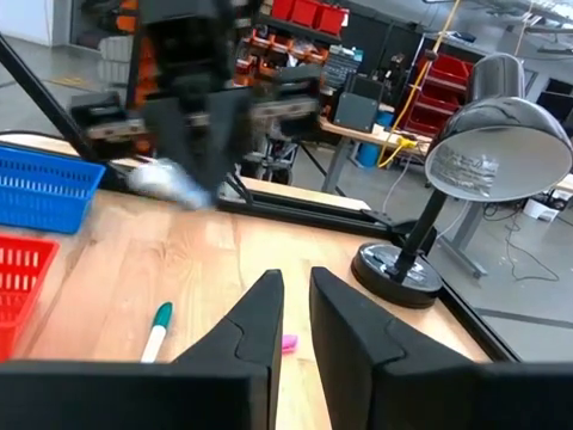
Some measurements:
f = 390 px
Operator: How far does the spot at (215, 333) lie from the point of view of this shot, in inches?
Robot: It's about 2.6 inches away.
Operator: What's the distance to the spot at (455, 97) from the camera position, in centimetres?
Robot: 440.4 centimetres from the camera.
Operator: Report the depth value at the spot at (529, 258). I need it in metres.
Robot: Looks like 3.511 metres.
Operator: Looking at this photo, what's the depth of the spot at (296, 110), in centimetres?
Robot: Approximately 28.5 centimetres.
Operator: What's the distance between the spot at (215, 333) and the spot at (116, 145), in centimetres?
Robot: 26.5 centimetres or so.
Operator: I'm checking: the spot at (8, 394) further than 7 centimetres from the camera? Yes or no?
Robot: No
